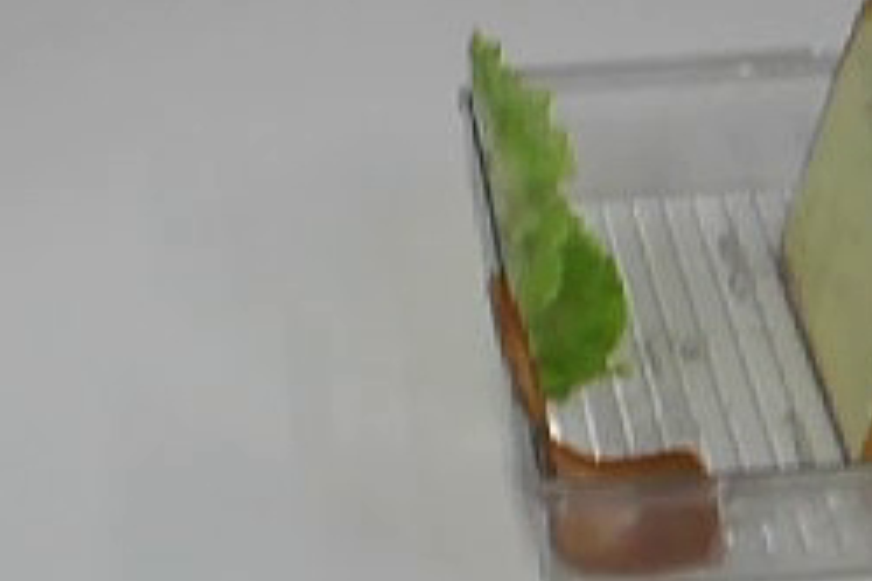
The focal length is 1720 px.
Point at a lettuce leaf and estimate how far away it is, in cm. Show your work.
Location: (569, 292)
Edge pixels: (489, 39), (594, 377)
Size in pixels = √((594 − 489)² + (377 − 39)²) = 354 px
Physical size ≈ 11.1 cm
Distance = focal length × physical size ÷ size in pixels = 1720 × 11.1 ÷ 354 = 53.9 cm
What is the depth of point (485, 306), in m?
0.575
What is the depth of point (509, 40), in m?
0.688
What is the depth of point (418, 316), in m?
0.571
